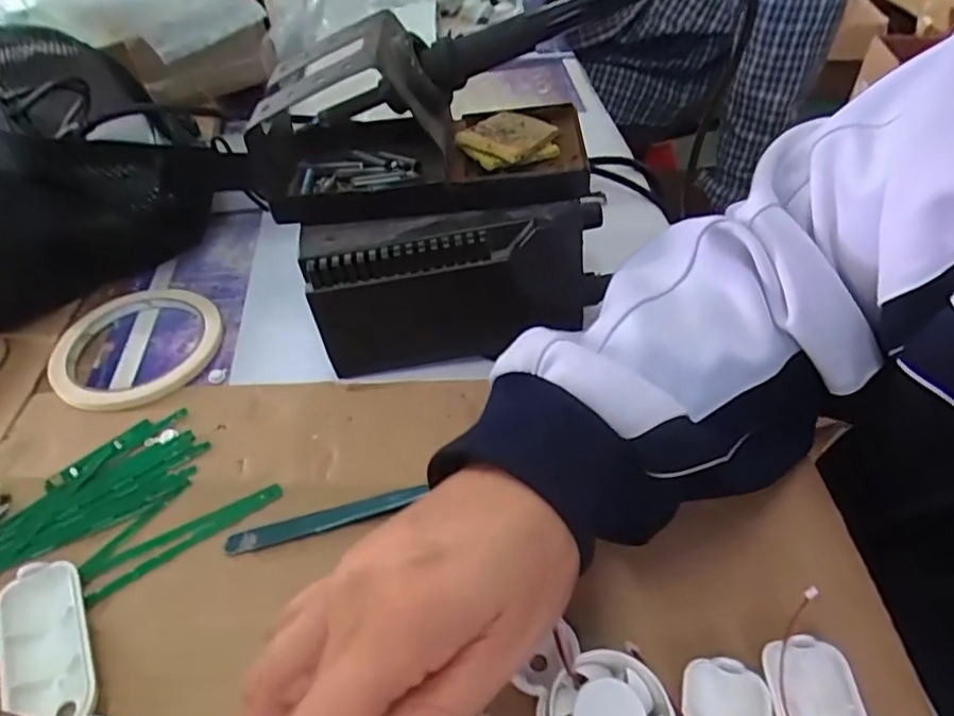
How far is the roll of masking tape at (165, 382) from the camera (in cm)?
37.5
